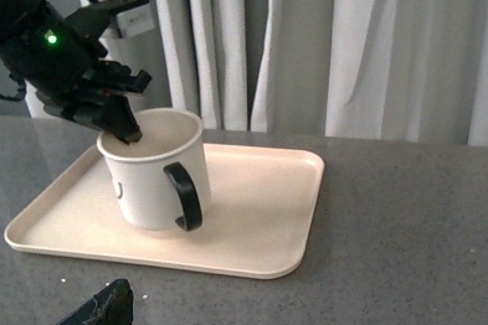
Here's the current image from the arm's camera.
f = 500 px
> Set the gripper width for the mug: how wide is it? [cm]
8.3 cm
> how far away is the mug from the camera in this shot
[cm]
42.6 cm
